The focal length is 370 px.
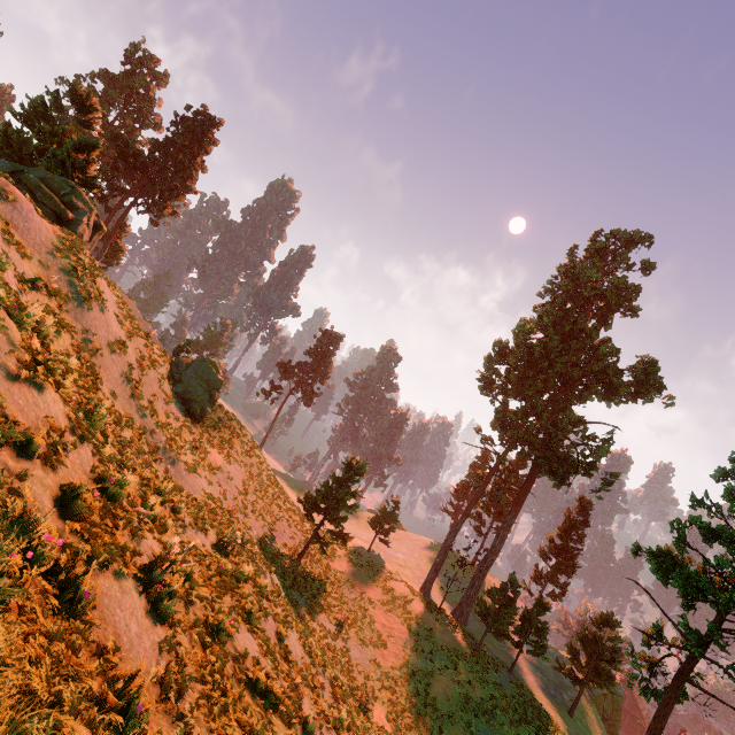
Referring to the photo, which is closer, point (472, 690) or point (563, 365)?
point (472, 690)

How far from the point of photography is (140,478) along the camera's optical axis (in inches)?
408

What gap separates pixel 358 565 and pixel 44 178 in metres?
33.0

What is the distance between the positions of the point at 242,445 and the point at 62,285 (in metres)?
18.1

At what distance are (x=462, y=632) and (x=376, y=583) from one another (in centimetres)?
796

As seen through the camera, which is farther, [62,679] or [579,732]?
[579,732]

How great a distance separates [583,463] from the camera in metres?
30.1

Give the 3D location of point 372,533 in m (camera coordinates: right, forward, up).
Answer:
(0.79, 56.50, -25.51)

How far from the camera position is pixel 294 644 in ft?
38.1

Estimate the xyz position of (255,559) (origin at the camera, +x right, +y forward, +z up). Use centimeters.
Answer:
(-421, 1380, -723)

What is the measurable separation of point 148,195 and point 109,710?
51.7m

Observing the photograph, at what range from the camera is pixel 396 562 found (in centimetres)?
3988

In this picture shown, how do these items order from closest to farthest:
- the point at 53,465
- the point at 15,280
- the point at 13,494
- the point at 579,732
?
the point at 13,494 → the point at 53,465 → the point at 15,280 → the point at 579,732

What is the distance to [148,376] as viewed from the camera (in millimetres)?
19406

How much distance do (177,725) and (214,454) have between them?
789 inches

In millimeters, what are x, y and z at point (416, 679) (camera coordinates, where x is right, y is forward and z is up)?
(2947, 22188, -18825)

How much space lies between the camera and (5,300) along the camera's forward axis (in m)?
5.69

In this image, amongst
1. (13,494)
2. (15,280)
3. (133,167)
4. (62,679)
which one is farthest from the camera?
(133,167)

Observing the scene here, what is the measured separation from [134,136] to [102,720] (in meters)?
68.2

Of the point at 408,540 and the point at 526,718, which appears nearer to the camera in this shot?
the point at 526,718

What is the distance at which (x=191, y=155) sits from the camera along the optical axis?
4209cm

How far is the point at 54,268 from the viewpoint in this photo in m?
13.9

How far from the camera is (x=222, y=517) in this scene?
18.2 metres
